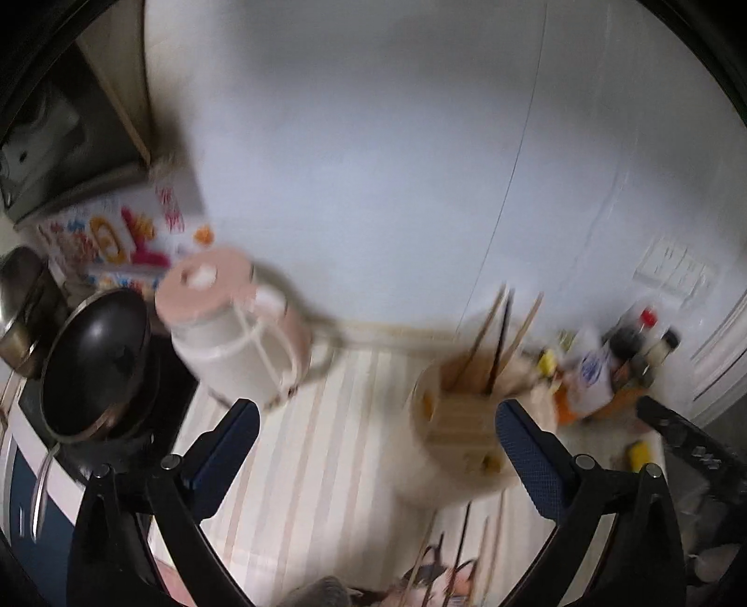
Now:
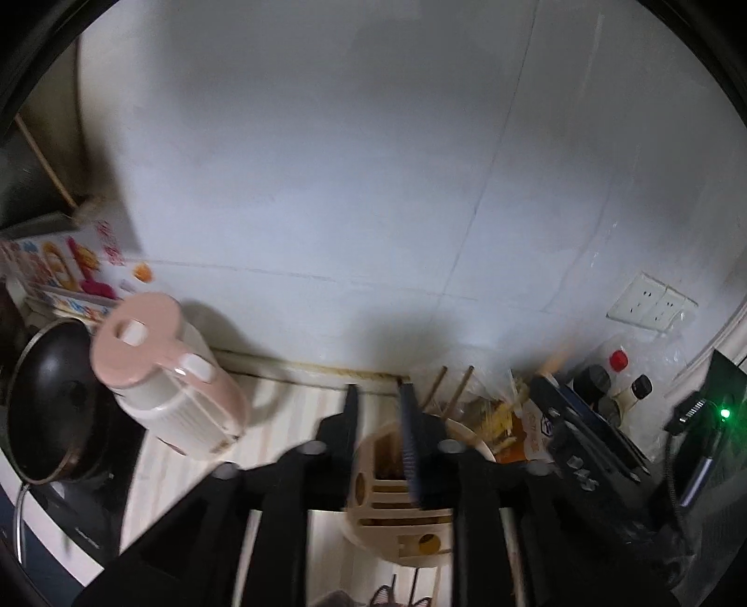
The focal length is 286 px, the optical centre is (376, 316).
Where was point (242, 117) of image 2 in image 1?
[318, 91]
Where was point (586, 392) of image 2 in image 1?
[620, 352]
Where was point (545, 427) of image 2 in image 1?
[584, 378]
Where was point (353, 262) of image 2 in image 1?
[411, 216]
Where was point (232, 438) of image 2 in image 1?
[285, 394]
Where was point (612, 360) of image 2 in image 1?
[642, 318]
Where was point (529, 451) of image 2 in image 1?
[571, 401]
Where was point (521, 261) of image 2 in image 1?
[553, 216]
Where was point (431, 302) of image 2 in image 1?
[478, 256]
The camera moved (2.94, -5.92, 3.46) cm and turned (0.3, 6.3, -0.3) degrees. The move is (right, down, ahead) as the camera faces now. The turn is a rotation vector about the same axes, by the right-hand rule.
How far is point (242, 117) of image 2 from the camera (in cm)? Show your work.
In image 1: (318, 91)
Lens distortion: too large to triangulate
Depth by eye ≈ 17.2 cm
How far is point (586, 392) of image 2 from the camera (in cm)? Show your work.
In image 1: (620, 352)
Lens distortion: too large to triangulate
Depth by eye ≈ 35.1 cm
